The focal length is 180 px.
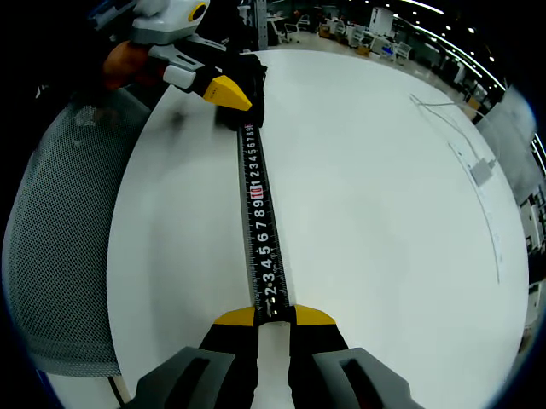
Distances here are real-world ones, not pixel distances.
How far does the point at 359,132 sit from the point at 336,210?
111 mm

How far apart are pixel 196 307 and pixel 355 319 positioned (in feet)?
0.41

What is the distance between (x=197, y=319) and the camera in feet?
0.38

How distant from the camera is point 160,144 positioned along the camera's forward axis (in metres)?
0.19

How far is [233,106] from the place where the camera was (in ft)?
0.56

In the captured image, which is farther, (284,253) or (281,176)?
(281,176)

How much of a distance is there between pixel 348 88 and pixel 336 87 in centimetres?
2.3

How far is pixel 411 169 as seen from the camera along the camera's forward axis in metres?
0.16

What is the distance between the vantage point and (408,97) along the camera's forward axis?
0.23m

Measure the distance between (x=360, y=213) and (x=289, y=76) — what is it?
0.26 m

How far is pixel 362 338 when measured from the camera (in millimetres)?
106

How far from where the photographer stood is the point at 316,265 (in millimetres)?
131

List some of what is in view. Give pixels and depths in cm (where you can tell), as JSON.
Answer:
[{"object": "blade", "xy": [260, 231], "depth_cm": 13.1}, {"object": "case", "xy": [243, 89], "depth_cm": 17.3}, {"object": "mesh chair", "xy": [60, 231]}]

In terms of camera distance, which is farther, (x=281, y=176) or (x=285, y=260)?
(x=281, y=176)

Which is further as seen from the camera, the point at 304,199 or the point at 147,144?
the point at 147,144

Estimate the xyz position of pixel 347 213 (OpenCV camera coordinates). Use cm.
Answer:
(6.1, -0.3, 14.5)

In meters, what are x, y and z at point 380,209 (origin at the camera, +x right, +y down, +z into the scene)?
(0.096, -0.007, 0.146)

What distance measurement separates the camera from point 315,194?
15.3 cm
